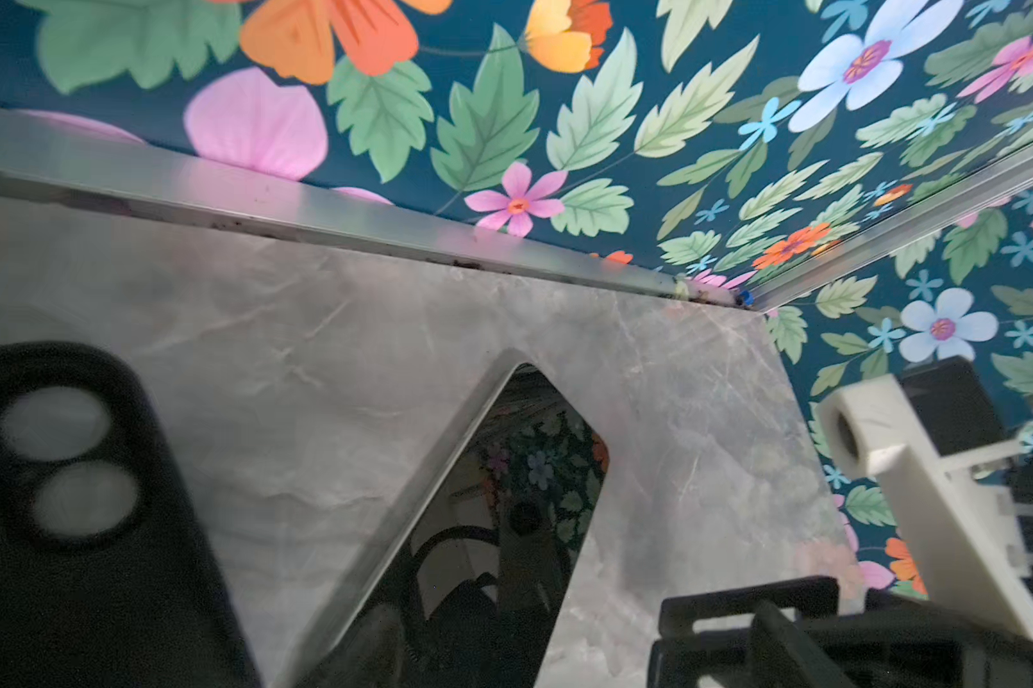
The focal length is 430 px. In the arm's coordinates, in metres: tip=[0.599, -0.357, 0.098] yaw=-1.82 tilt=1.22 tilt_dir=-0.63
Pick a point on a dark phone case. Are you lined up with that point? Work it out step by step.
Dark phone case: at (122, 676)
Spot straight below the gripper: (405, 652)
Error right in the picture ≈ -0.066 m
Error up in the picture ≈ -0.008 m
Picture right, in the arm's axes = (cos(yaw), sin(yaw)) = (cos(-1.82), sin(-1.82)) = (-0.247, -0.969)
Picture up, in the arm's axes = (-sin(yaw), cos(yaw)) = (0.969, -0.247)
Move = error right · picture right + error up · picture up = -0.066 · (-0.247, -0.969) + (-0.008) · (0.969, -0.247) = (0.009, 0.066) m
New position = tip + move = (0.599, -0.357) + (0.009, 0.066) = (0.608, -0.291) m
Distance to move = √(0.009² + 0.066²) = 0.067 m
Lined up (within 0.02 m)? 0.067 ≥ 0.02, so no
